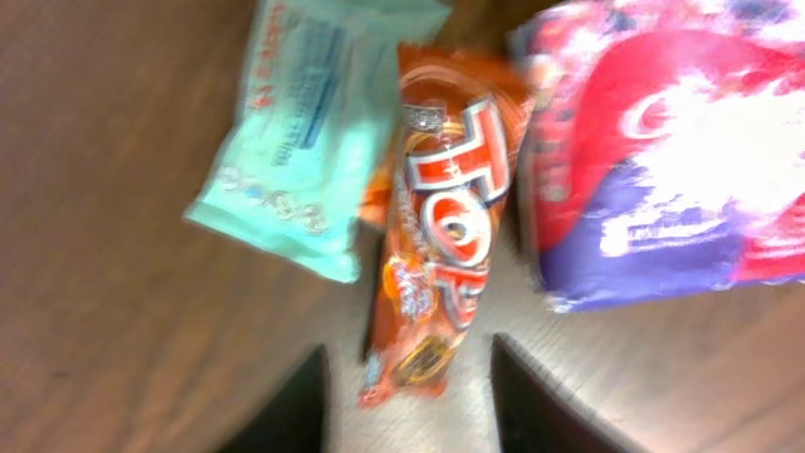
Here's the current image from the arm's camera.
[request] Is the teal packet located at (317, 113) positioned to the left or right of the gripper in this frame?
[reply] To center on the teal packet located at (317, 113), the arm must translate left.
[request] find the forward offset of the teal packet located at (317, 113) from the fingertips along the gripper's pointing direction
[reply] In the pointing direction, the distance still to close between the jaws and the teal packet located at (317, 113) is 9.7 cm.
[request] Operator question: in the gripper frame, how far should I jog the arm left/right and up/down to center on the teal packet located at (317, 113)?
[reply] The in-plane displacement from the gripper axis to the teal packet located at (317, 113) amounts to 3.3 cm left and 4.3 cm up.
